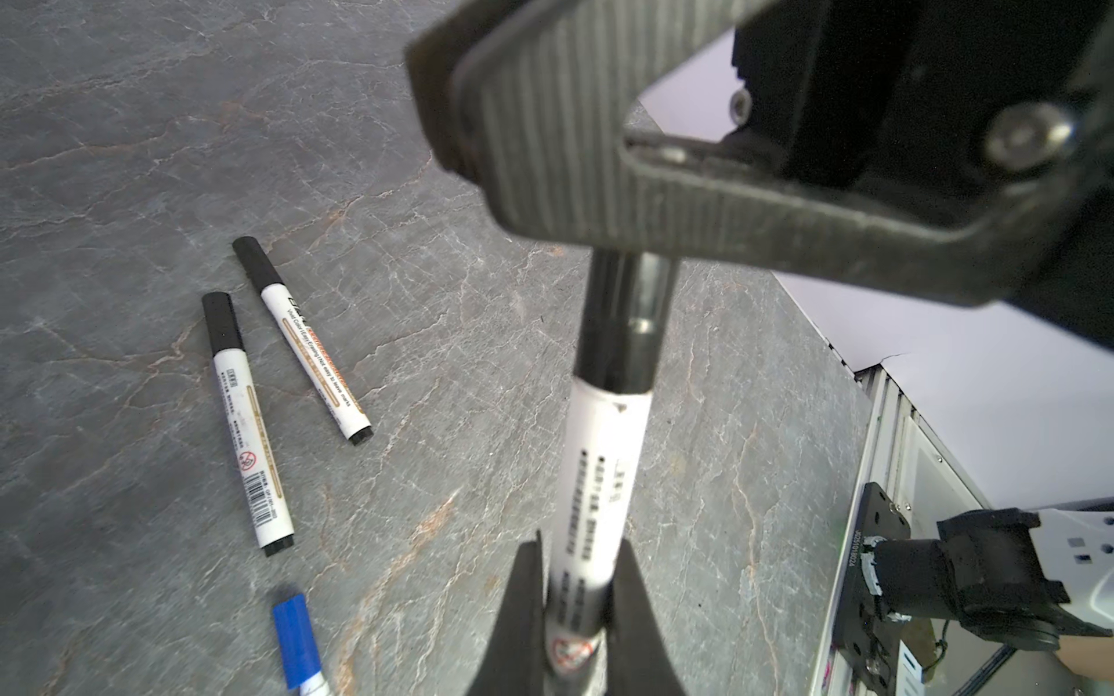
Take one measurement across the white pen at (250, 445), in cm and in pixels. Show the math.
True size ≈ 13.6 cm
Edge pixels: (209, 293), (279, 550)
Size in the image = √((279 - 209)² + (550 - 293)²) = 266 px
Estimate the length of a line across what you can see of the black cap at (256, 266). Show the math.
True size ≈ 3.3 cm
Edge pixels: (239, 238), (269, 285)
Size in the image = √((269 - 239)² + (285 - 238)²) = 56 px
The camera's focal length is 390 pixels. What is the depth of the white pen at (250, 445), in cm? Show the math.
Distance from the camera = focal length · true size / size in the image = 390 · 13.6 / 266 = 19.9 cm
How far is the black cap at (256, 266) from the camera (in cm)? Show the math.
Distance from the camera = focal length · true size / size in the image = 390 · 3.3 / 56 = 23.0 cm
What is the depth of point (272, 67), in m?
0.30
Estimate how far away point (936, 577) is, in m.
0.34
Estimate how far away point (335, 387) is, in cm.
22.7
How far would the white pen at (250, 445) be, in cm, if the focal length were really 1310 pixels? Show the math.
Distance from the camera = focal length · true size / size in the image = 1310 · 13.6 / 266 = 67.0 cm
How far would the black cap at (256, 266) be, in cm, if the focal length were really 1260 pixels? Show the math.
Distance from the camera = focal length · true size / size in the image = 1260 · 3.3 / 56 = 74.2 cm
